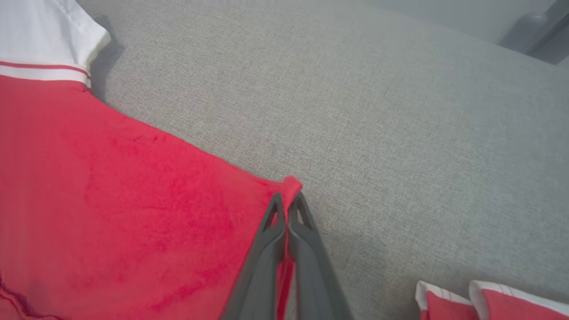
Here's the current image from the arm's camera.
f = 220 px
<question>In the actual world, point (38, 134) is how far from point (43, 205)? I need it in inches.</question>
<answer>2.7</answer>
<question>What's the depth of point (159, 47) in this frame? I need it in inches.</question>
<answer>9.4</answer>
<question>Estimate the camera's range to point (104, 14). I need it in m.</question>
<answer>0.268</answer>
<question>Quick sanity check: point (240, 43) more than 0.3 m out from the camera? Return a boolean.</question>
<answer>false</answer>
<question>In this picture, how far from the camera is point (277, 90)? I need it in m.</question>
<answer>0.196</answer>
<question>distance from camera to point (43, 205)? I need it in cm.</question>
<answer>17.0</answer>
